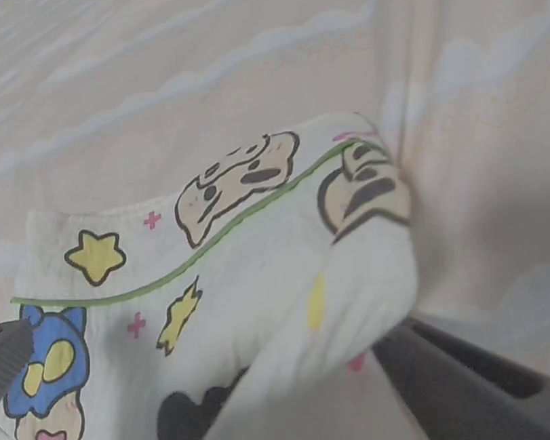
**The spot at [122, 34] from the spot at [129, 432], distance?
[A] 53.8 cm [B] 12.0 cm [C] 25.4 cm**
C

**For this image, determine the depth of the spot at [122, 34].
[A] 38.6 cm [B] 22.3 cm**
B

**What distance is the spot at [215, 222] from the camera at?
[A] 14.9 cm [B] 10.5 cm [C] 21.0 cm [D] 7.4 cm**
B

**Measure the spot at [204, 339] to the spot at [142, 285], straight line.
[A] 6.9 cm [B] 4.9 cm [C] 2.5 cm [D] 3.5 cm**
D

**From where this photo was taken, how far away is the spot at [129, 432]?
[A] 36.0 cm [B] 4.0 cm [C] 8.3 cm [D] 17.3 cm**
C

